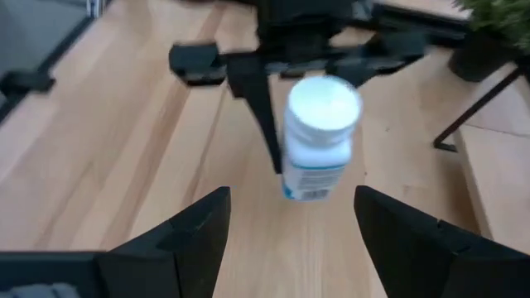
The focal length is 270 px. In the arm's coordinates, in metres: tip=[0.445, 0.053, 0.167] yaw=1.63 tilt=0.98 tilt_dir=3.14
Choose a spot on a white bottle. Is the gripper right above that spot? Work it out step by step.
White bottle: at (325, 103)
Where the gripper would land: (260, 275)
Error right in the picture ≈ 0.019 m
Error up in the picture ≈ 0.051 m
Picture right, in the arm's axes = (cos(yaw), sin(yaw)) = (cos(1.63), sin(1.63)) = (-0.059, 0.998)
Picture up, in the arm's axes = (-sin(yaw), cos(yaw)) = (-0.998, -0.059)
Move = error right · picture right + error up · picture up = 0.019 · (-0.059, 0.998) + 0.051 · (-0.998, -0.059) = (-0.052, 0.016) m
Goal = tip + move = (0.445, 0.053) + (-0.052, 0.016) = (0.393, 0.069) m
Distance to move = √((-0.052)² + 0.016²) = 0.054 m
Lined up (within 0.02 m)? 0.054 ≥ 0.02, so no
